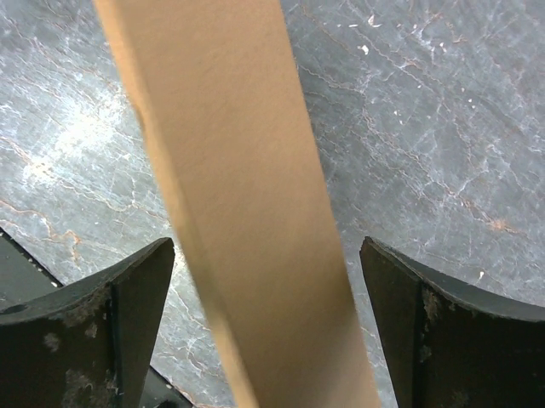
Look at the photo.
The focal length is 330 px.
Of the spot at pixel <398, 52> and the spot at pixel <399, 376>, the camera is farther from the spot at pixel <398, 52>.
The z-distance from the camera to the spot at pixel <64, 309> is 7.5 centimeters.
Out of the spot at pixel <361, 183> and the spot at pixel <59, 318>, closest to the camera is the spot at pixel <59, 318>.
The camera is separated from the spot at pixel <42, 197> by 28.7 centimeters.
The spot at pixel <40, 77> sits 27.1 centimeters from the camera.
